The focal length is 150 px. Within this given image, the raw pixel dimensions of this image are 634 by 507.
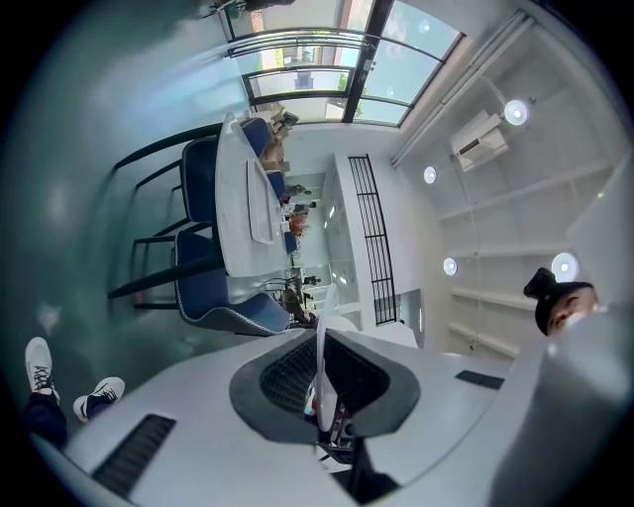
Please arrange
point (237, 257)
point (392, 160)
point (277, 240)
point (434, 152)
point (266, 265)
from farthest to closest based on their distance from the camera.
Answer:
point (392, 160) → point (434, 152) → point (277, 240) → point (266, 265) → point (237, 257)

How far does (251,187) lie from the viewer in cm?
59.5

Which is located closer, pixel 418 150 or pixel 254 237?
pixel 254 237

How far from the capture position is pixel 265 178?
873 mm

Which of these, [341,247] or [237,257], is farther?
[341,247]

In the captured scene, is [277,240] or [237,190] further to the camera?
[277,240]

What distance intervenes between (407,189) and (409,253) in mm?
2331

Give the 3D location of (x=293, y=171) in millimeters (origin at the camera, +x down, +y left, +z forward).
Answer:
(-3217, 961, 5333)

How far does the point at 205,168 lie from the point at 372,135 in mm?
5195

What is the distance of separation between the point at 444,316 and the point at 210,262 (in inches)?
258.06

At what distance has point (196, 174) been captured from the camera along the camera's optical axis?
21.98 inches

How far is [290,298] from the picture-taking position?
8.283 ft

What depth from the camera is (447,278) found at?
435.5 cm

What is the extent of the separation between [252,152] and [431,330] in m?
6.444

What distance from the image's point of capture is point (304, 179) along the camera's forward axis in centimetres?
576.5

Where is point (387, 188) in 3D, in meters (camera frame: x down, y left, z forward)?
(-2.311, -2.419, 4.717)

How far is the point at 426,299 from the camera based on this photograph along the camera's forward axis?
14.251 ft

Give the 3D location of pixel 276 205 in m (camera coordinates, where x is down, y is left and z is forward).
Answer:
(-0.453, 0.383, 1.314)

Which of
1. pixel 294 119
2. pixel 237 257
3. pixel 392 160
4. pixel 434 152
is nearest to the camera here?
pixel 237 257

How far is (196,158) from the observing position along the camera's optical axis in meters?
0.528

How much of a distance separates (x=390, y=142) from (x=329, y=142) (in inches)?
83.56

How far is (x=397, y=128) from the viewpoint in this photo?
367.2cm

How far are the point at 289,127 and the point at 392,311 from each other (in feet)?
19.971
